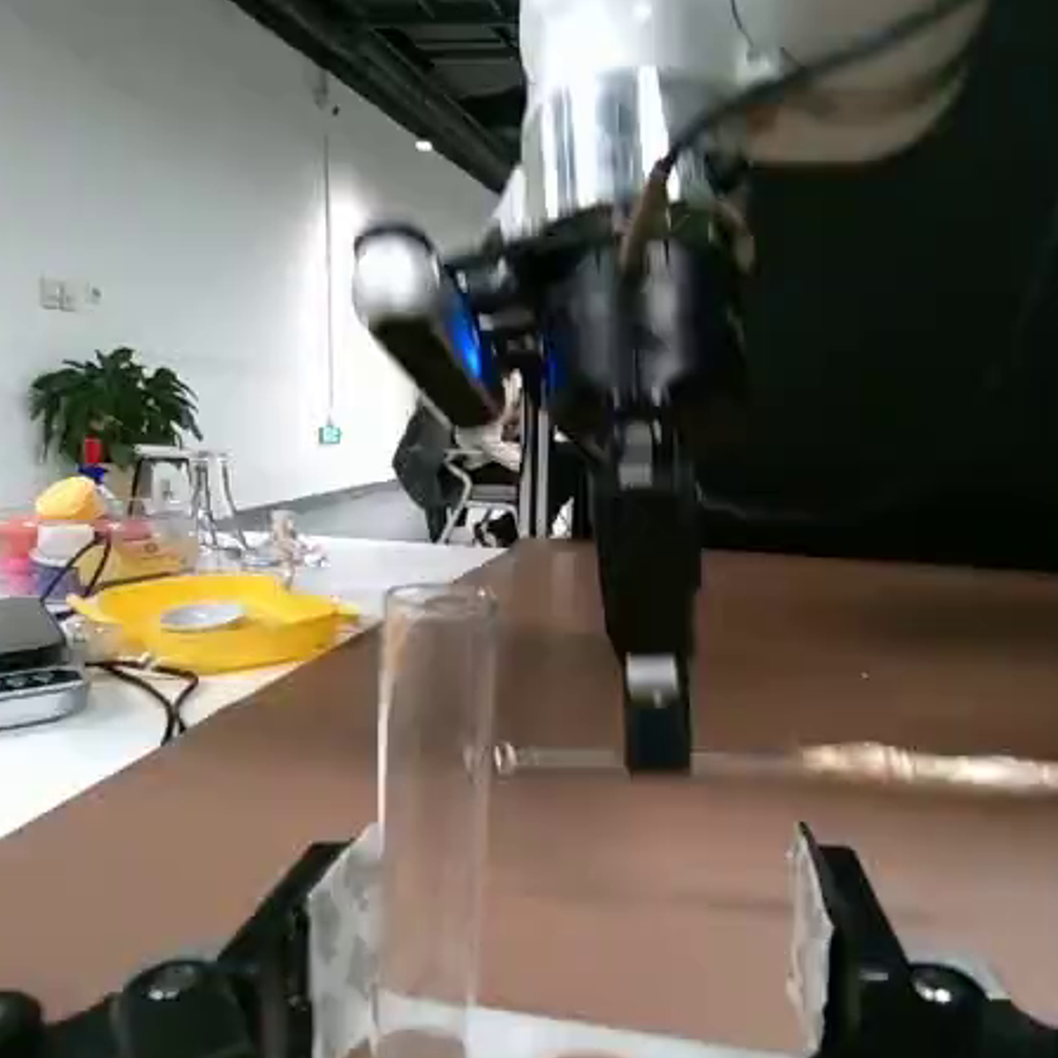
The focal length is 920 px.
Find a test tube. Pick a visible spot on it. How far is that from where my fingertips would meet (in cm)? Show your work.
Where the fingertips would meet: at (588, 867), depth ≈ 15.6 cm
Test tube: at (440, 627), depth ≈ 17.2 cm
Ahead = object depth − fingertip depth = 17.2 − 15.6 = 1.6 cm
Right of the fingertips ≈ -2.9 cm
Down from the fingertips ≈ -4.0 cm
Total distance = √(ahead² + right² + down²) = √(1.6² + (-2.9)² + (-4.0)²) = 5.2 cm
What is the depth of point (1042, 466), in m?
1.192
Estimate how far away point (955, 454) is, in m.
1.209
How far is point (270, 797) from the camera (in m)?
0.469
